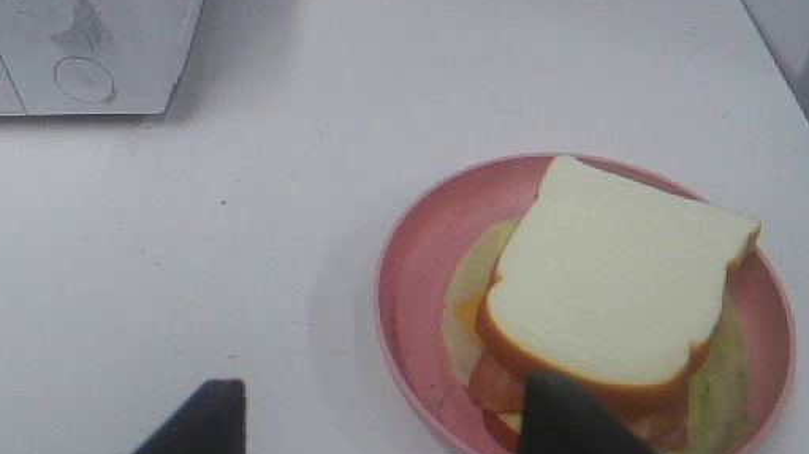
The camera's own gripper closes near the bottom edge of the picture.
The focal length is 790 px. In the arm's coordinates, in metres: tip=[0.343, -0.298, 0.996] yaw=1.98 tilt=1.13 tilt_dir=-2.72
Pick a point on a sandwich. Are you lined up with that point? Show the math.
Sandwich: at (610, 272)
Where the gripper would land if lowered vertically: below the image
Gap right in the image: about 0.112 m
Gap up in the image: about 0.185 m
Image right, in the arm's axes = (cos(yaw), sin(yaw)) = (cos(1.98), sin(1.98)) = (-0.398, 0.917)
Image up, in the arm's axes = (-sin(yaw), cos(yaw)) = (-0.917, -0.398)
Move = gap right * image right + gap up * image up = 0.112 * (-0.398, 0.917) + 0.185 * (-0.917, -0.398) = (-0.214, 0.029) m
Goal = tip + move = (0.343, -0.298) + (-0.214, 0.029) = (0.129, -0.269) m
Length of the move = sqrt((-0.214)^2 + 0.029^2) = 0.216 m
Lined up (within 0.02 m)? 0.216 >= 0.02, so no
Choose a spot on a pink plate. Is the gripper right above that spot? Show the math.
Pink plate: at (402, 290)
Where the gripper would land if lowered vertically: below the image
Gap right in the image: about 0.014 m
Gap up in the image: about 0.215 m
Image right, in the arm's axes = (cos(yaw), sin(yaw)) = (cos(1.98), sin(1.98)) = (-0.398, 0.917)
Image up, in the arm's axes = (-sin(yaw), cos(yaw)) = (-0.917, -0.398)
Move = gap right * image right + gap up * image up = 0.014 * (-0.398, 0.917) + 0.215 * (-0.917, -0.398) = (-0.203, -0.073) m
Goal = tip + move = (0.343, -0.298) + (-0.203, -0.073) = (0.140, -0.371) m
Length of the move = sqrt((-0.203)^2 + (-0.073)^2) = 0.216 m
Lined up (within 0.02 m)? 0.216 >= 0.02, so no
